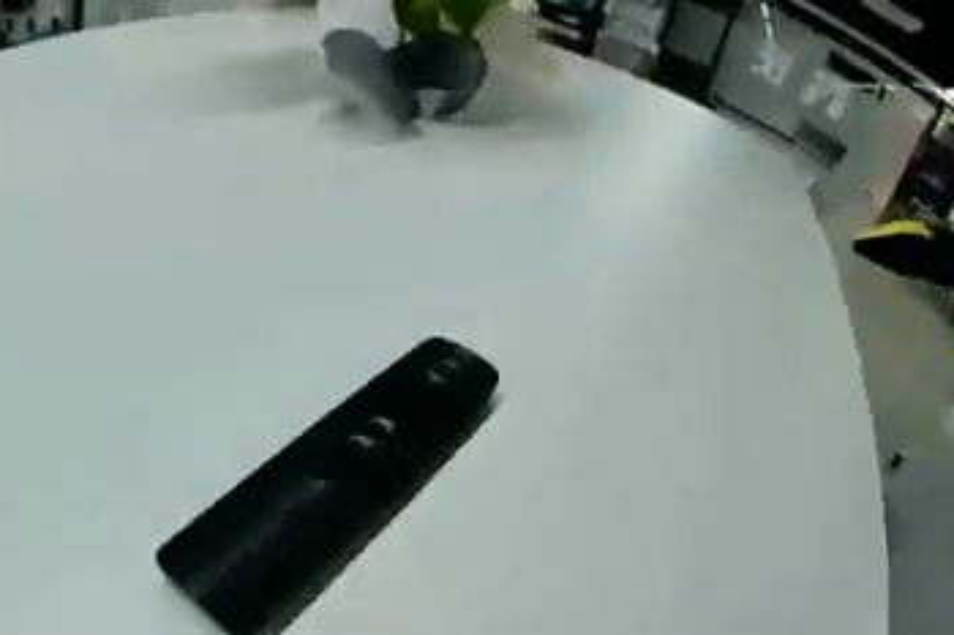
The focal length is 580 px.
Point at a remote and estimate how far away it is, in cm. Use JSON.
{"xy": [328, 486], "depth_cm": 18.1}
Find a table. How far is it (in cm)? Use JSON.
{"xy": [42, 320], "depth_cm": 22.8}
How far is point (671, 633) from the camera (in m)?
0.17
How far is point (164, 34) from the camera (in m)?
0.70
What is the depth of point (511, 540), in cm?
19.4
